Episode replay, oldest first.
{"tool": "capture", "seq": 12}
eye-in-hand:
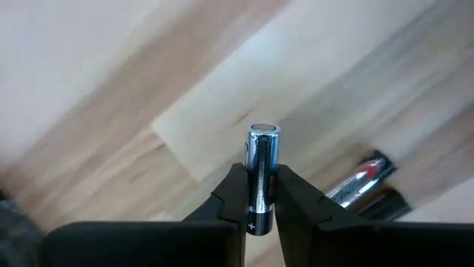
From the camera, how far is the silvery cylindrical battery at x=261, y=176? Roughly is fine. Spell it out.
Ninety millimetres
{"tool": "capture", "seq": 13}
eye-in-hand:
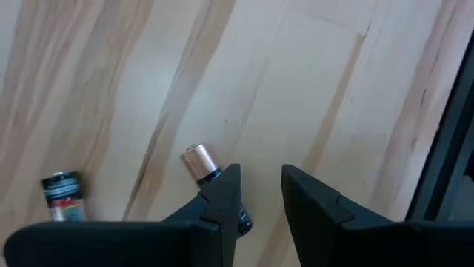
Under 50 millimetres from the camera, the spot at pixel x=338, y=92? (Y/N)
N
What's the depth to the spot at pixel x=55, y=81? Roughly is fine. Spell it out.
One hundred twenty-two millimetres
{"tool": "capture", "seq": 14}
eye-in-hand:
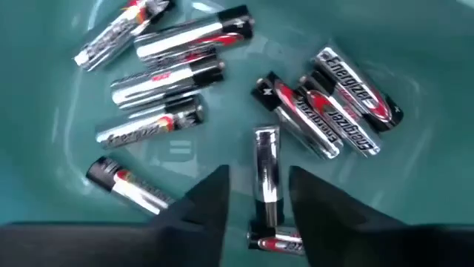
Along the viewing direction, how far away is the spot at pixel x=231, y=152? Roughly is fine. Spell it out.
One hundred twenty-eight millimetres
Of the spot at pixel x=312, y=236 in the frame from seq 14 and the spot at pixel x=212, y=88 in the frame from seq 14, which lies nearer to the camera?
The spot at pixel x=312, y=236 in the frame from seq 14
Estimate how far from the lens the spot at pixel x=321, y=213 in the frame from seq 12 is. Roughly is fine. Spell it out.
Sixty-four millimetres
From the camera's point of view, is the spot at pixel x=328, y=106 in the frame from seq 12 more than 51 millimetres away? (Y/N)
Y
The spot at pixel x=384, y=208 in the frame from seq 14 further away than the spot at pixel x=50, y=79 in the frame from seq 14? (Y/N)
Y
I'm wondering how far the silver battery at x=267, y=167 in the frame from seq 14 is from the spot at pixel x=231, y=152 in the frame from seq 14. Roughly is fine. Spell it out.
Twenty-three millimetres
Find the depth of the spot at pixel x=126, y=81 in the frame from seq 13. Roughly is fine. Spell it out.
One hundred twenty-four millimetres
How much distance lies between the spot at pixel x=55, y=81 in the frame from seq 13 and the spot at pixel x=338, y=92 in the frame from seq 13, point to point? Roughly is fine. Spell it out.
One hundred forty-eight millimetres
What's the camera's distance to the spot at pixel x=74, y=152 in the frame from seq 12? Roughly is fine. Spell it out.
One hundred forty millimetres
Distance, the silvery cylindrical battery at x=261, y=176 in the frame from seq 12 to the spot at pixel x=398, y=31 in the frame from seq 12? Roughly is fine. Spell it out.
Ninety-five millimetres
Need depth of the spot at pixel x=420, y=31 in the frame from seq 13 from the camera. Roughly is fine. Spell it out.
One hundred twenty-six millimetres
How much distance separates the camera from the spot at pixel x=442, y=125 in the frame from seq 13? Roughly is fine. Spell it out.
One hundred twenty-nine millimetres
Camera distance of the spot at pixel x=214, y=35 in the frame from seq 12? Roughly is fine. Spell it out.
One hundred nineteen millimetres
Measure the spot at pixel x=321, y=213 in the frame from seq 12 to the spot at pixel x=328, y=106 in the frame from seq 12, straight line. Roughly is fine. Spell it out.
Seventy-two millimetres
